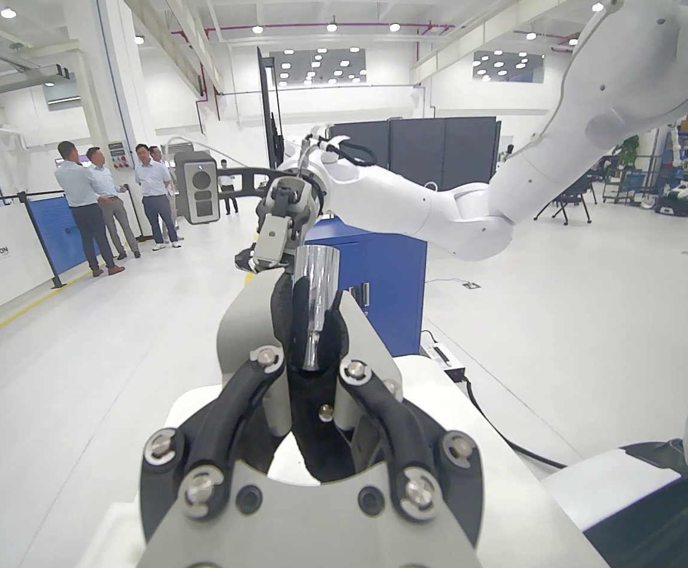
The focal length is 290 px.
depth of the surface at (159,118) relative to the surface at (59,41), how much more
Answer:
About 2.03 m.
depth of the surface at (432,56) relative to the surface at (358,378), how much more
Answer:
About 6.36 m.
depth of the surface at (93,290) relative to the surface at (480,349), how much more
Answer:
About 1.18 m.
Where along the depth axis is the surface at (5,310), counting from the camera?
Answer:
Roughly 2.41 m.
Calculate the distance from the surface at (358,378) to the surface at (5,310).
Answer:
Estimated: 4.22 m.
